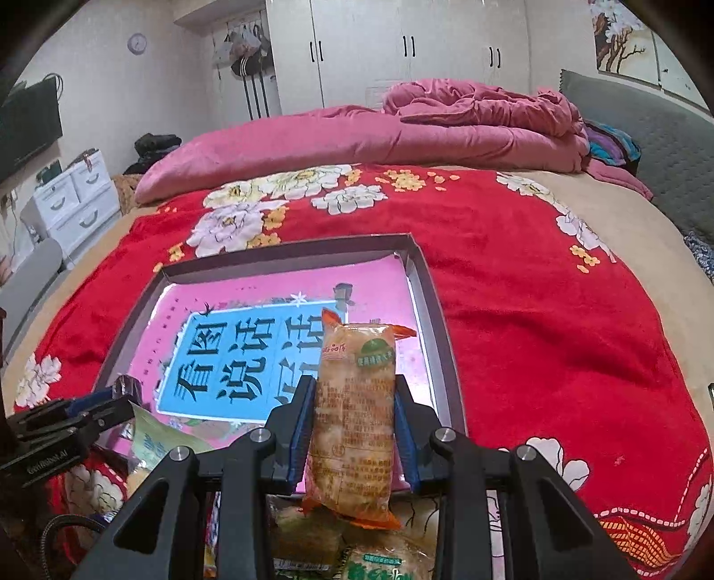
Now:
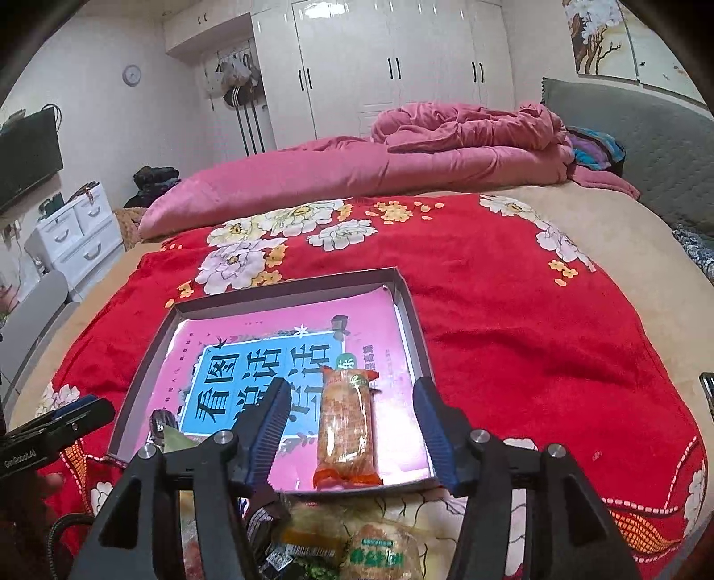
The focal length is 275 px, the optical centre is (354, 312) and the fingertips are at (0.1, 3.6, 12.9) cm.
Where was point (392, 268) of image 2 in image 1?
[405, 235]
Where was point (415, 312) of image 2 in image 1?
[433, 285]
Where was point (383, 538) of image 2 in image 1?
[389, 555]
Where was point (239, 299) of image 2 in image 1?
[232, 262]
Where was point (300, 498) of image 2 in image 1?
[289, 501]
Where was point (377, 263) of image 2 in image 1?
[387, 229]
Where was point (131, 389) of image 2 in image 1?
[108, 360]
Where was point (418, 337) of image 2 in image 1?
[435, 312]
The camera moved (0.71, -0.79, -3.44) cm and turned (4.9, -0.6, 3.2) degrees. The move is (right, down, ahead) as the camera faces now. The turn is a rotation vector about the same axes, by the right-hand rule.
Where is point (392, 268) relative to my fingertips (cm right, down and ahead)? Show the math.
Same point in image 1: (405, 235)
Lens distortion: too large to triangulate
Depth ~ 30.0 cm
Right of the camera ~ 4.3 cm
Down from the camera ~ -4.9 cm
Offset = (right, down, depth) - fingertips = (4.3, -4.9, 30.0) - (0.1, 3.6, 12.9) = (4.2, -8.5, 17.1) cm
Between the fingers? no
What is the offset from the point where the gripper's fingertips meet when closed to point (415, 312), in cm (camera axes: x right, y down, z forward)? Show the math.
Same point in image 1: (433, 285)
Lens distortion: small
Corrected for the turn = (433, 285) rotated by (-4.9, 0.6, -3.2) degrees = (435, 304)
Shift in x = 435 - 415 = 20 px
Pixels from centre = 435 - 354 = 81 px
Depth = (focal length * move right - pixels from centre * move ahead) / shift = (275 * 0.71 - 81 * (-3.44)) / 20 = (195.25 - (-278.64)) / 20 = 473.89 / 20 = 23.7 cm
Right of the camera = (x - centre x) * depth / focal length = (415 - 354) * 23.7 / 275 = 5.3 cm
Down from the camera = (y - centre y) * depth / focal length = (312 - 312) * 23.7 / 275 = 0.0 cm
Offset = (right, down, depth) - fingertips = (5.3, 0.0, 23.7) - (0.1, 3.6, 12.9) = (5.2, -3.6, 10.8) cm
Between the fingers? no
